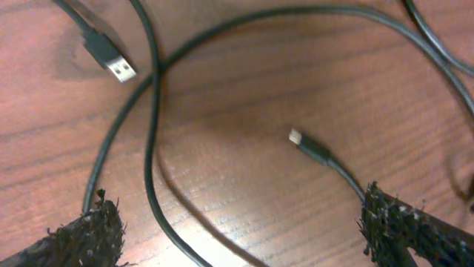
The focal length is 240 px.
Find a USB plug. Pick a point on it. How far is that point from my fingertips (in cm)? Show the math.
Where the fingertips would meet: pixel (234, 220), depth ≈ 9.5 cm
USB plug: pixel (99, 45), depth ≈ 14.3 cm
Ahead = object depth - fingertip depth = 14.3 - 9.5 = 4.8 cm
Right of the fingertips ≈ -8.1 cm
Down from the fingertips ≈ -8.7 cm
Total distance = sqrt(ahead^2 + right^2 + down^2) = sqrt(4.8^2 + (-8.1)^2 + (-8.7)^2) = 12.8 cm
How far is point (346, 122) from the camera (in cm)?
15.6
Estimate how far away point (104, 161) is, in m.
0.151
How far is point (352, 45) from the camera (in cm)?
15.5
